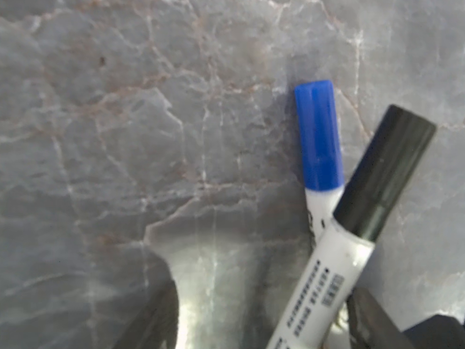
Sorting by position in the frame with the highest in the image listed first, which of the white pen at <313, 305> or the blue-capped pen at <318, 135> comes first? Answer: The blue-capped pen.
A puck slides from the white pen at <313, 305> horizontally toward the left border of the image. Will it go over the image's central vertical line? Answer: Yes.
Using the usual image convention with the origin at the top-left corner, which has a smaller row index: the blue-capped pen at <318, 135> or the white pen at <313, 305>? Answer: The blue-capped pen.
